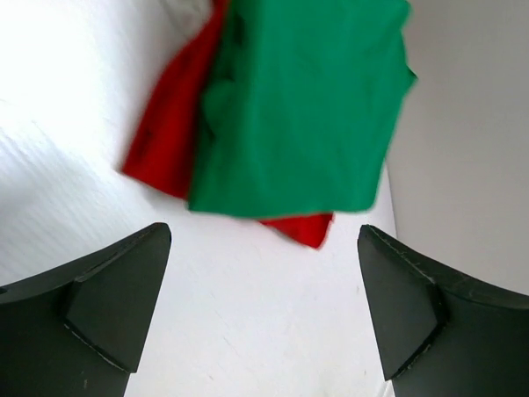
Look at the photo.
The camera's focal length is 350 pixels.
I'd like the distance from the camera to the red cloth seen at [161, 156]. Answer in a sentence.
Seen from the camera, the red cloth lies at a depth of 8.4 inches.
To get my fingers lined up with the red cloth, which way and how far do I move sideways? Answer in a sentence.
Centering the tool tip on the red cloth calls for a sideways translation of 2.6 inches left.
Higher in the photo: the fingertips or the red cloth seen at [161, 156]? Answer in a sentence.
In the photo, the red cloth seen at [161, 156] appears higher than the fingertips.
